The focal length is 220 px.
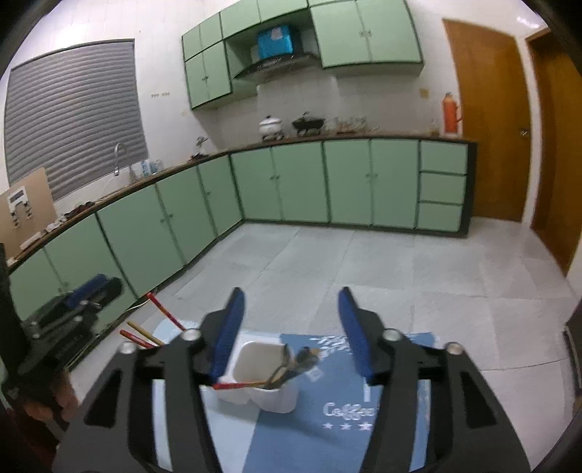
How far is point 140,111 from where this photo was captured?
59.56 inches

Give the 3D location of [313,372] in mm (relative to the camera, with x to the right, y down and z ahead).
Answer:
(37, 234, 338)

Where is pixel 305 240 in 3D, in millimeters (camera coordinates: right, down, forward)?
(112, 21, 1823)

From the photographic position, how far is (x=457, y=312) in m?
0.887

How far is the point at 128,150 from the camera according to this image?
1.510 metres

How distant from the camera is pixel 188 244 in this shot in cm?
165.5

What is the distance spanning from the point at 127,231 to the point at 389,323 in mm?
1650

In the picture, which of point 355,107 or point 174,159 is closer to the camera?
point 355,107

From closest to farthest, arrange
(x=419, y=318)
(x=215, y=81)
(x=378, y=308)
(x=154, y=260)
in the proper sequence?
1. (x=419, y=318)
2. (x=378, y=308)
3. (x=154, y=260)
4. (x=215, y=81)

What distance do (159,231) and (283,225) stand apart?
1.149 metres

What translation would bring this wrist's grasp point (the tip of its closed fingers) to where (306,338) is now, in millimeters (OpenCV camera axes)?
(28, 162, 279)

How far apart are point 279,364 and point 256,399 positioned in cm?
6.9

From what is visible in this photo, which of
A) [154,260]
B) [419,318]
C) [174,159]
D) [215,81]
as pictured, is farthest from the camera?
[174,159]

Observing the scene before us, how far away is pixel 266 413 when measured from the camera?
276 mm

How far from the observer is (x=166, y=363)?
6.4 centimetres

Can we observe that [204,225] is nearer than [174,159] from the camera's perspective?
Yes

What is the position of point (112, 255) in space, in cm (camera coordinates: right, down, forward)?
(-116.4, 11.4, 110.1)

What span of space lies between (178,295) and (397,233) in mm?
1756

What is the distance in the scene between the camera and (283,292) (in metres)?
1.306

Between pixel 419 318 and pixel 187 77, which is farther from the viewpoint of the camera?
pixel 187 77

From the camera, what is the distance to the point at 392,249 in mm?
1507

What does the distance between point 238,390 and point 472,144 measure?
1789 mm

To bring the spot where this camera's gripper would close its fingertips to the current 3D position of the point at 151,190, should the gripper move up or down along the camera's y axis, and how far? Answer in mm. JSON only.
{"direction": "up", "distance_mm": 366}

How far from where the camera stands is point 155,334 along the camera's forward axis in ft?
1.452

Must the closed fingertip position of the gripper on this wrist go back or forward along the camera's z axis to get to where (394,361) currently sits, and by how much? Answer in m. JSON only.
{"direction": "back", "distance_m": 0.061}

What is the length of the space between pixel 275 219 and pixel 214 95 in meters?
1.466

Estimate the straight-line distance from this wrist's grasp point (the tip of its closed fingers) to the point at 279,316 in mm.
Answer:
1078
